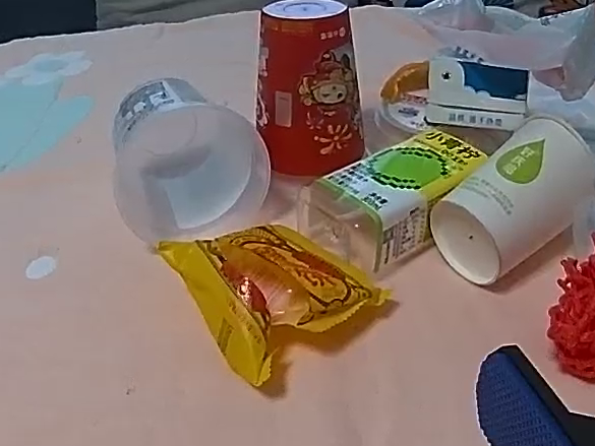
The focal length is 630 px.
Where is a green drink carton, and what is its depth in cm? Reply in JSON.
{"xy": [387, 197], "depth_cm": 32.5}
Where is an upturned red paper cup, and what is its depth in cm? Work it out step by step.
Pixel: (310, 88)
Edges: (256, 94), (358, 84)
Size in the image = sqrt((358 - 256)**2 + (94 - 84)**2) = 102 px
Actual size ~ 6.6 cm
Depth = focal length * actual size / size in the image = 630 * 6.6 / 102 = 40.8 cm
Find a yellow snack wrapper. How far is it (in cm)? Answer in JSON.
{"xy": [271, 300], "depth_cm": 28.8}
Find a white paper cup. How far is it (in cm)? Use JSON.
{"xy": [516, 197], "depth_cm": 29.6}
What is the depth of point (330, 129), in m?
0.40
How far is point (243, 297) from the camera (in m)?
0.29
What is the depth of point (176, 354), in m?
0.31
